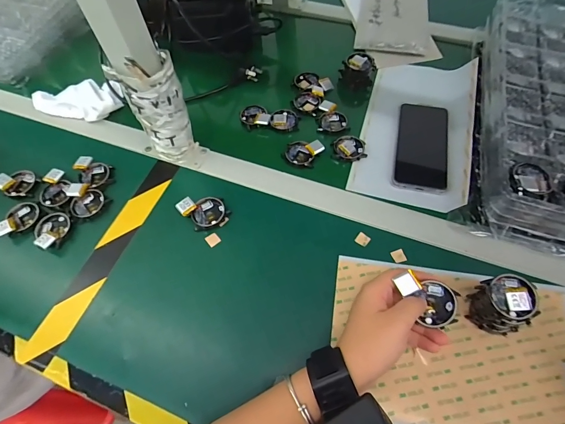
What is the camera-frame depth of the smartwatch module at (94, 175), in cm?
48.9
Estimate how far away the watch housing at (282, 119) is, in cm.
54.4
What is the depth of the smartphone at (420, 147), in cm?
49.5
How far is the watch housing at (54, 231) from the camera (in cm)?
44.2
